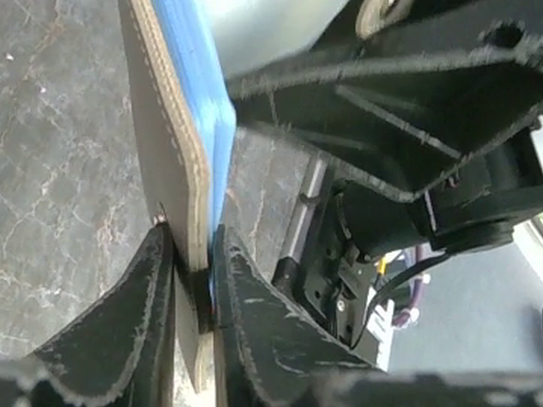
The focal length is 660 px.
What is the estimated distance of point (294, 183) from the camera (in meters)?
0.495

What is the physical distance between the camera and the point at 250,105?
0.589 feet

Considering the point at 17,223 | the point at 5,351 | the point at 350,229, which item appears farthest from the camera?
the point at 350,229

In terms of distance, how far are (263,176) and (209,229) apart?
1.136 feet

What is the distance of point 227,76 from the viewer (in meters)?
0.175

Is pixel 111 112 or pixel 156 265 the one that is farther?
pixel 111 112

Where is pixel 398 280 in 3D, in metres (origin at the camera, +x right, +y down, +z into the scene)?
(0.092, 0.056, 0.499)

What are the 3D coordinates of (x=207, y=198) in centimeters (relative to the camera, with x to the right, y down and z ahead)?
(-1.2, -0.1, 11.7)

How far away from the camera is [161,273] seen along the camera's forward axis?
0.113m

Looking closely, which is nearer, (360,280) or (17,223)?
(17,223)

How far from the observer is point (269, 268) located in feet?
1.450

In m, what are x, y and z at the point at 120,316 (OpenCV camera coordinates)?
(-0.022, 0.016, 0.093)

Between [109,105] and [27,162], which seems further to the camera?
[109,105]

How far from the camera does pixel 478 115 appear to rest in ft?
0.659

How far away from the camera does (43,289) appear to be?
0.299 meters

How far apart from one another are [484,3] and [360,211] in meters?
0.324

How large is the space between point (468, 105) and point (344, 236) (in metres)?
0.306

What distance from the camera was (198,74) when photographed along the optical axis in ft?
0.370

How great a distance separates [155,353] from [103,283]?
0.257 meters

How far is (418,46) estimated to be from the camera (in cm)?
17.7

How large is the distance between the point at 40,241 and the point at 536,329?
0.670 metres

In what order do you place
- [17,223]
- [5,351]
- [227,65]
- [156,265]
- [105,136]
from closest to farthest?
[156,265] < [227,65] < [5,351] < [17,223] < [105,136]

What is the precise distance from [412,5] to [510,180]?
0.249m
